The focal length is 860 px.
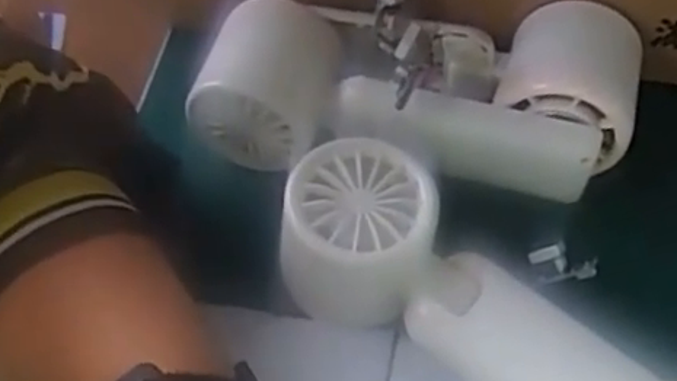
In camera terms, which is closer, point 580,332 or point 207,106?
point 580,332

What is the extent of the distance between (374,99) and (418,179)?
0.055 meters

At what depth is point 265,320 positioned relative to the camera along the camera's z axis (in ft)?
1.076

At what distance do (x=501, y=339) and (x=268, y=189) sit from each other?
0.447ft

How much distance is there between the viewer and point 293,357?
1.041 ft

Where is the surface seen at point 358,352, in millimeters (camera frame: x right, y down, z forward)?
(7, 61, 321)

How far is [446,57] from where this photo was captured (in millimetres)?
372

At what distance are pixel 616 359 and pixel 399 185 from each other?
0.096 metres

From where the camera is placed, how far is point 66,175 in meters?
0.296

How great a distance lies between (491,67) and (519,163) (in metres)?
0.047

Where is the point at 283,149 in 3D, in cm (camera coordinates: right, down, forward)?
(-2.4, -1.7, 36.5)

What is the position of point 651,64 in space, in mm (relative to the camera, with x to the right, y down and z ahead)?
(139, -56, 391)

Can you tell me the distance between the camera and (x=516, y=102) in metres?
0.347

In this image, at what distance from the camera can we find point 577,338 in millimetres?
298

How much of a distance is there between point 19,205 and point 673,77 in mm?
287

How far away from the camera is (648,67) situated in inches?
15.49

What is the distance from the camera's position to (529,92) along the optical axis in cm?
34.3

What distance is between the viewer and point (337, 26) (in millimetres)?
378

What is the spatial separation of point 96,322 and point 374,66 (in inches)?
6.26
